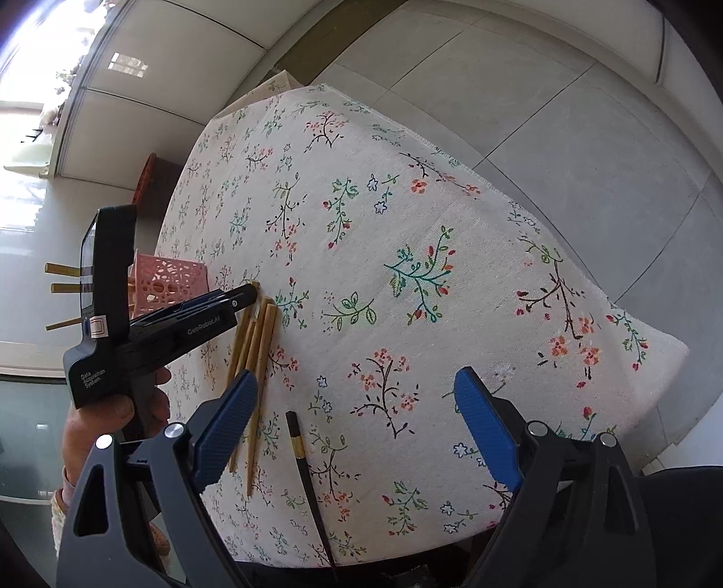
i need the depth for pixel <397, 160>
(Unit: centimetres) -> 16.9 centimetres
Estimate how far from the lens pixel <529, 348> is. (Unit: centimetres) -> 11.7 centimetres
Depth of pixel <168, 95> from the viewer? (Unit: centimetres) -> 65.0 centimetres
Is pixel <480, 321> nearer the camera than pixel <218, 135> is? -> Yes
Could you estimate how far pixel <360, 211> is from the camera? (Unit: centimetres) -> 18.3 centimetres
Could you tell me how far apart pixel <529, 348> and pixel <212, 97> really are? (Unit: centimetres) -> 124.2 centimetres
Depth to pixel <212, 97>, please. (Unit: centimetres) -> 77.4 centimetres
